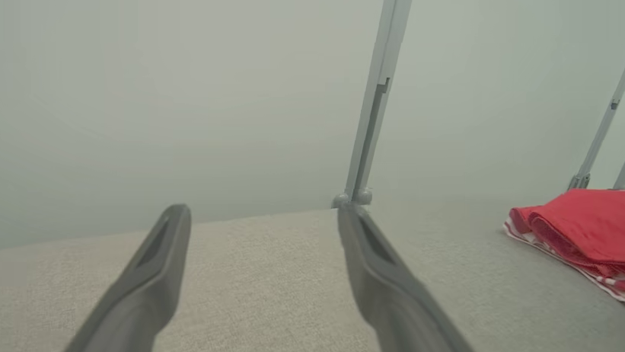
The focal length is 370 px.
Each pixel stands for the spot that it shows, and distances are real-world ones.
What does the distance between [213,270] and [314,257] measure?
98 mm

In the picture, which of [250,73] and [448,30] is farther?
[448,30]

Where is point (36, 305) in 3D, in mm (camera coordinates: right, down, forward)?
(-195, 92, 239)

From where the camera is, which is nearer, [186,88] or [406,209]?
[406,209]

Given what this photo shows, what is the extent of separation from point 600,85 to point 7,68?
4.526 ft

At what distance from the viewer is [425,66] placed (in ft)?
2.72

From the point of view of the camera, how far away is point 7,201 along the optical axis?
0.55 metres

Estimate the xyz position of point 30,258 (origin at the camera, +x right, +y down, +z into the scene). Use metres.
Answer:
(-0.243, 0.071, 0.292)

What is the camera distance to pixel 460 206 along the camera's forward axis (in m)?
0.57

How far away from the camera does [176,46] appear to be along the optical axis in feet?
1.92

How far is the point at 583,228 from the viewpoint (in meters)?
0.44

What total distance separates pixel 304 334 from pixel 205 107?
1.598 feet

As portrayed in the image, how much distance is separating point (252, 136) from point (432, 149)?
0.46m

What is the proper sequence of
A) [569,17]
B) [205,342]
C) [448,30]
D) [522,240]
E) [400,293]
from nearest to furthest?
[400,293], [205,342], [522,240], [448,30], [569,17]

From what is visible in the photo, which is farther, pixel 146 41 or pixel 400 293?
pixel 146 41

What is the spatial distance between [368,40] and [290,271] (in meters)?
0.56

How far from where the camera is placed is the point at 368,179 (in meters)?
0.89

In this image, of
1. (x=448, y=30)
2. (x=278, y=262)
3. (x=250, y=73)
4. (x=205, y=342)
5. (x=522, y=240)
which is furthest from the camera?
(x=448, y=30)

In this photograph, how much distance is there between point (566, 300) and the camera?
36.2cm

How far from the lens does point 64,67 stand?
1.699 ft

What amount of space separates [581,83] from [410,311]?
1241 mm

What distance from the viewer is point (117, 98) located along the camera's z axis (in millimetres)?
571

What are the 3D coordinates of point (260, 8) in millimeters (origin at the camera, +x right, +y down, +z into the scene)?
(-87, -282, 628)
